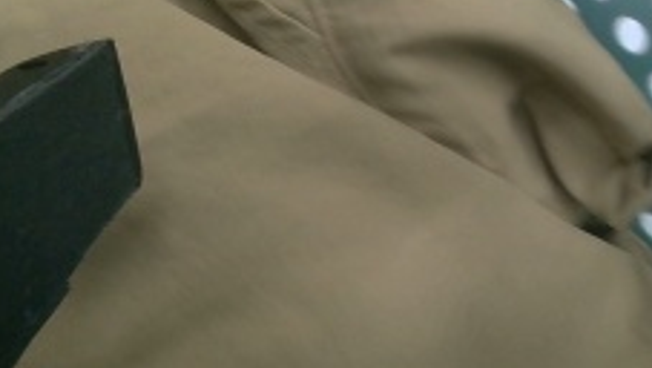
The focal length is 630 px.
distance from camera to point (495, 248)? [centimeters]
12.2 centimeters
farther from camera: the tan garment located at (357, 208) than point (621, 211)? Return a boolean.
false
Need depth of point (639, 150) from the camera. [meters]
0.135 meters
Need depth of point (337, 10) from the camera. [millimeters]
119 millimeters
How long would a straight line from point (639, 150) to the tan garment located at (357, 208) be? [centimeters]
6.9 centimeters
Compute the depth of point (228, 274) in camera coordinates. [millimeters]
112 millimeters
